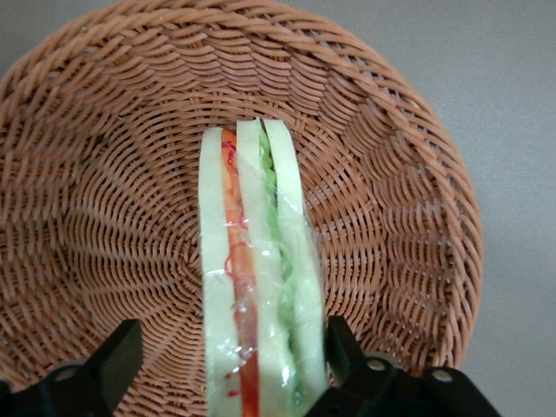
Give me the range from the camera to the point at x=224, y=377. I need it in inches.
5.1 inches
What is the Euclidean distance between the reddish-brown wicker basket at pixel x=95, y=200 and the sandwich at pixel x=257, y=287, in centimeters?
14.6 centimeters
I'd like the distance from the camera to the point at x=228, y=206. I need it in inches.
5.7 inches
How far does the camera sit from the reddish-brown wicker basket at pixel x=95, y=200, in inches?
8.7 inches
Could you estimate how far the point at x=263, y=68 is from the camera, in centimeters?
17.6 centimeters
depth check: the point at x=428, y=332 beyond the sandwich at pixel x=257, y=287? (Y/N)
Y
